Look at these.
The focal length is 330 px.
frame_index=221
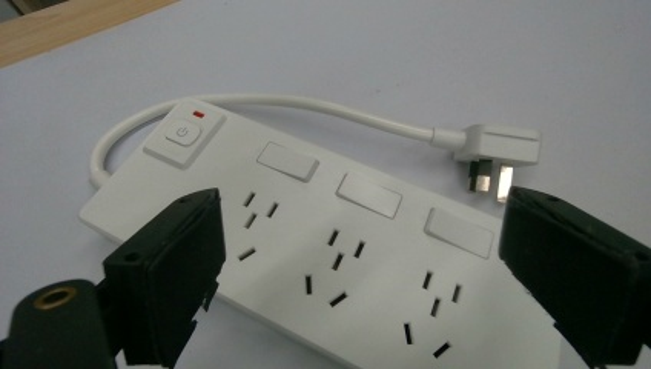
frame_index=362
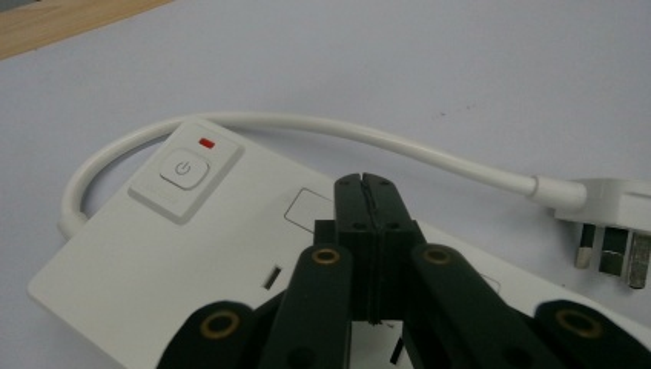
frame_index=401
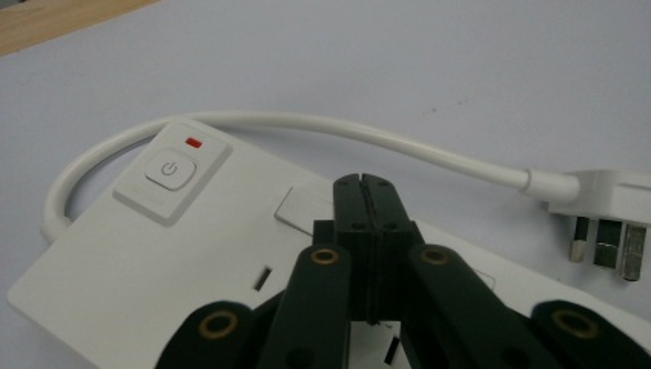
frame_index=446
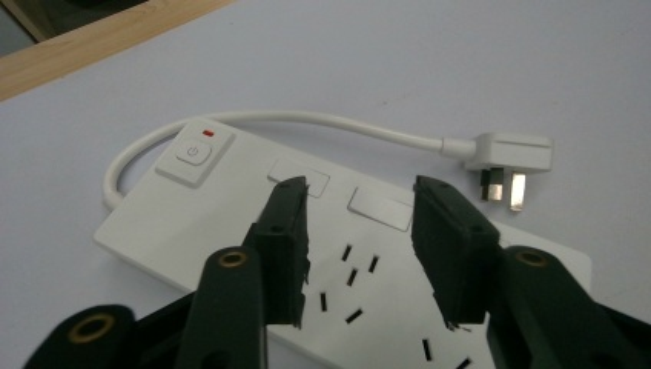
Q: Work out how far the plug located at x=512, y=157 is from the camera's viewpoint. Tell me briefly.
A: The depth is 6.4 in.
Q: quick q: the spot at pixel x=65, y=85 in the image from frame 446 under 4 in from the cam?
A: No
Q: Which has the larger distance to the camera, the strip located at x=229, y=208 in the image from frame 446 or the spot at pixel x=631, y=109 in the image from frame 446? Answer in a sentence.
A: It's the spot at pixel x=631, y=109 in the image from frame 446.
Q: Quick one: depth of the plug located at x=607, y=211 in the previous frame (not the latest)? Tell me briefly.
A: About 4.3 in.
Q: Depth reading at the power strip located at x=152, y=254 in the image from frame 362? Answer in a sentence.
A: The camera is 4.4 in from the power strip located at x=152, y=254 in the image from frame 362.
